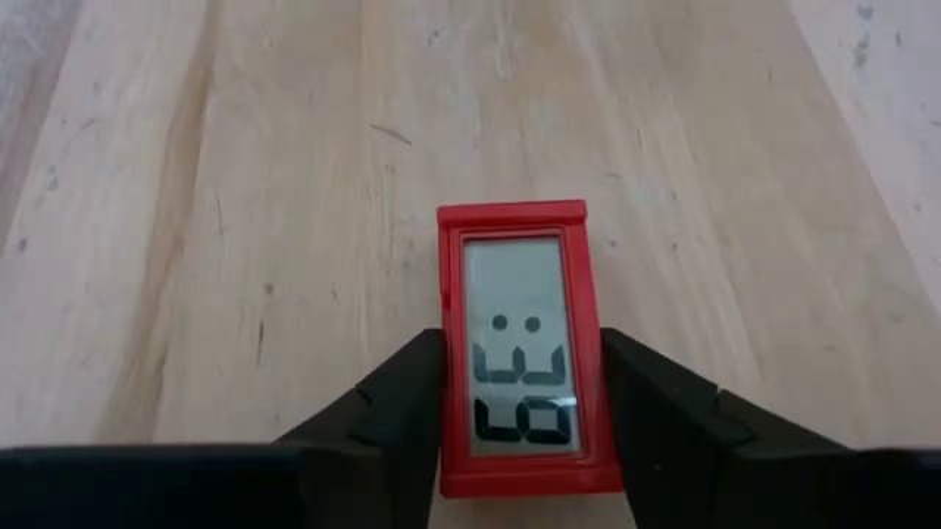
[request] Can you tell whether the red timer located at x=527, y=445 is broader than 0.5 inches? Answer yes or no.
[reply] Yes.
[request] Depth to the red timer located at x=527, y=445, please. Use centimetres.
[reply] ~9.0 centimetres.
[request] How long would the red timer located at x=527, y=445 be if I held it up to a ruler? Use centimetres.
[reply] ~5.7 centimetres.
